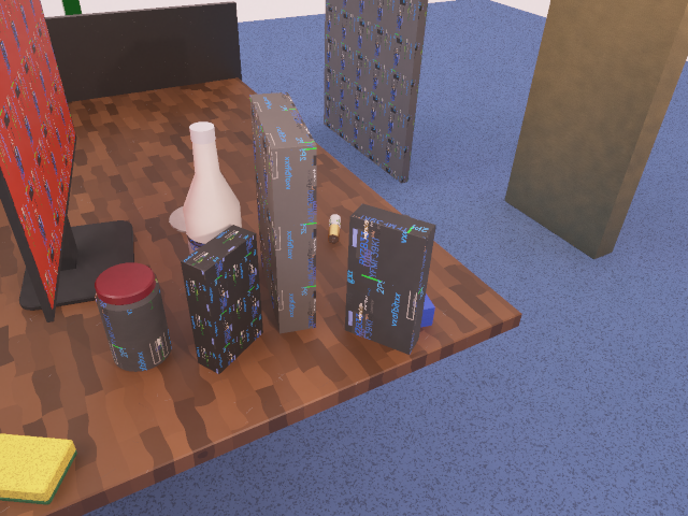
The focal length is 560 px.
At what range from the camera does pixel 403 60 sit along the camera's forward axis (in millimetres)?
2436

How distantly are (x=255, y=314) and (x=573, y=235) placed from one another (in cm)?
186.3

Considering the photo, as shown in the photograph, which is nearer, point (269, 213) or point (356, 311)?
point (269, 213)

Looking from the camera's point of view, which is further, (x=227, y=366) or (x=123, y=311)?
(x=227, y=366)

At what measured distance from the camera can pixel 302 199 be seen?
71.2 cm

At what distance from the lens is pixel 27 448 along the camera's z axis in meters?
0.638

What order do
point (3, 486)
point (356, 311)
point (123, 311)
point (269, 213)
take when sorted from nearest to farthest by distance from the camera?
point (3, 486), point (123, 311), point (269, 213), point (356, 311)

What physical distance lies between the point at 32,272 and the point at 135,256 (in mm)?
340

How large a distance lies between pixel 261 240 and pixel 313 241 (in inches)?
7.22

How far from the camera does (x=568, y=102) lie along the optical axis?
216.2 centimetres

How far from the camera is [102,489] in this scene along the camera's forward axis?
629 millimetres

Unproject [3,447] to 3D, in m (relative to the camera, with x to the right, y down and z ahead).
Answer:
(-0.386, 0.215, 0.639)

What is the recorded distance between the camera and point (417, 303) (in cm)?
75.7

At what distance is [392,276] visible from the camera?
747mm

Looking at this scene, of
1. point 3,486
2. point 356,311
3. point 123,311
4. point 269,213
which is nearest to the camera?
point 3,486

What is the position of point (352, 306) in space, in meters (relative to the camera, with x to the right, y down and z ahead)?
(0.012, 0.071, 0.813)

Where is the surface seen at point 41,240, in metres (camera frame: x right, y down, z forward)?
(-0.370, -0.022, 0.689)

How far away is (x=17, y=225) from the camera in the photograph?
0.605m

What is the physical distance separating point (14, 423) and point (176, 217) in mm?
482

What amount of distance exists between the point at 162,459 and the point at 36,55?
2.037ft

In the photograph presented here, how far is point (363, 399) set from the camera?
1.653 meters

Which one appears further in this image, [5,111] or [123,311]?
[123,311]

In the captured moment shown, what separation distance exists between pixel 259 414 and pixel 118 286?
0.239m
